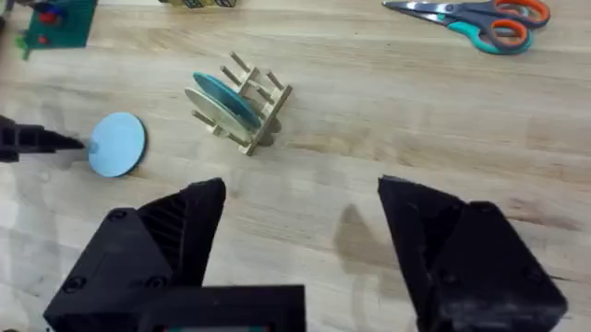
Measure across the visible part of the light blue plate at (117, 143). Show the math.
True size: about 11.6 cm
Edge pixels: (117, 112), (117, 176)
Size in pixels = 176 - 112 = 64 px
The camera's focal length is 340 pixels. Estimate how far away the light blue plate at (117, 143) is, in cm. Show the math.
Distance from the camera = focal length * true size / size in pixels = 340 * 11.6 / 64 = 61.6 cm
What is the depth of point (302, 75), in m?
0.526
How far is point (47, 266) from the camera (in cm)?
57.3
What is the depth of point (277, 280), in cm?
46.7
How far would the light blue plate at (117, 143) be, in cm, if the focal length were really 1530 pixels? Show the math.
Distance from the camera = focal length * true size / size in pixels = 1530 * 11.6 / 64 = 277.3 cm
